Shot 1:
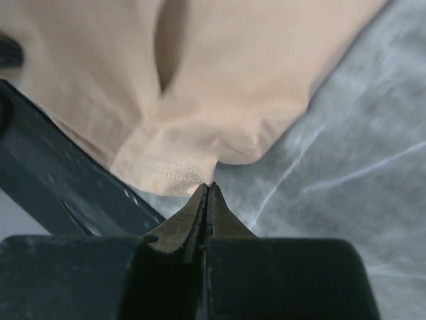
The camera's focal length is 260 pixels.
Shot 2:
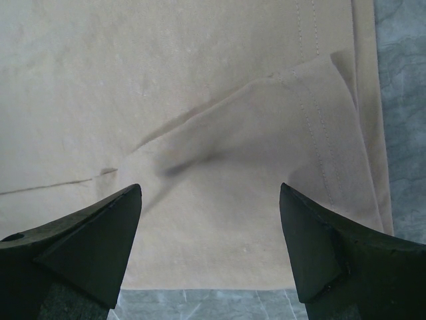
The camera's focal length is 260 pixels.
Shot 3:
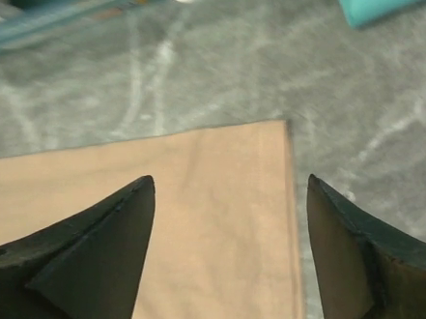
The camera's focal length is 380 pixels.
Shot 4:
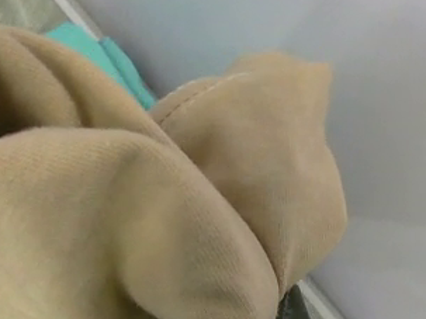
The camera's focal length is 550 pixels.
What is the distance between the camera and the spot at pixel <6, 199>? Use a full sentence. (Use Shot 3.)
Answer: Measured from the camera, the spot at pixel <6, 199> is 35.3 centimetres away.
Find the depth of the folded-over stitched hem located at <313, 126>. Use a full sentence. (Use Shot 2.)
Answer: In camera coordinates, the folded-over stitched hem located at <313, 126> has a depth of 13.9 centimetres.
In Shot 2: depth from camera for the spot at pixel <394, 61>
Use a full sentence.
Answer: The spot at pixel <394, 61> lies at roughly 11.6 centimetres from the camera.
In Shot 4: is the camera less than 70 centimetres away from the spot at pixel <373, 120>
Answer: yep
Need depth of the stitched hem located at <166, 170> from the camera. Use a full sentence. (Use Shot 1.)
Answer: From the lens, the stitched hem located at <166, 170> is about 20.3 centimetres away.
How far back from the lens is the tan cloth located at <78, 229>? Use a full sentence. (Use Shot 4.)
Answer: Along the camera's viewing axis, the tan cloth located at <78, 229> is 11.1 centimetres out.
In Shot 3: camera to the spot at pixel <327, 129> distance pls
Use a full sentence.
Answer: The spot at pixel <327, 129> has a depth from the camera of 28.2 centimetres.
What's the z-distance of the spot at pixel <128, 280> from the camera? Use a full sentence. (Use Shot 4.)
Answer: The spot at pixel <128, 280> lies at roughly 11.6 centimetres from the camera.
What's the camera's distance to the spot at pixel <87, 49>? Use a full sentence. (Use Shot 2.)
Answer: Relative to the camera, the spot at pixel <87, 49> sits at a depth of 16.7 centimetres.
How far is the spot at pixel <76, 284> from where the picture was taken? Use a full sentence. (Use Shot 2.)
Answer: The spot at pixel <76, 284> has a depth from the camera of 8.2 centimetres.
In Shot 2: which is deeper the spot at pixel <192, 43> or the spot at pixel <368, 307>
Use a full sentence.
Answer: Comparing the spot at pixel <192, 43> with the spot at pixel <368, 307>, the object at greater depth is the spot at pixel <192, 43>.
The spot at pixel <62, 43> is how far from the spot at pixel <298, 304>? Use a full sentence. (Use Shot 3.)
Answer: The direct distance between the spot at pixel <298, 304> and the spot at pixel <62, 43> works out to 29.1 centimetres.
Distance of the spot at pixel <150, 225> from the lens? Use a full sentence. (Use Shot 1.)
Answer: The spot at pixel <150, 225> lies at roughly 24.7 centimetres from the camera.
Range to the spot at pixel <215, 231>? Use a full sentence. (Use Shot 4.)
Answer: The distance from the camera to the spot at pixel <215, 231> is 10.6 centimetres.
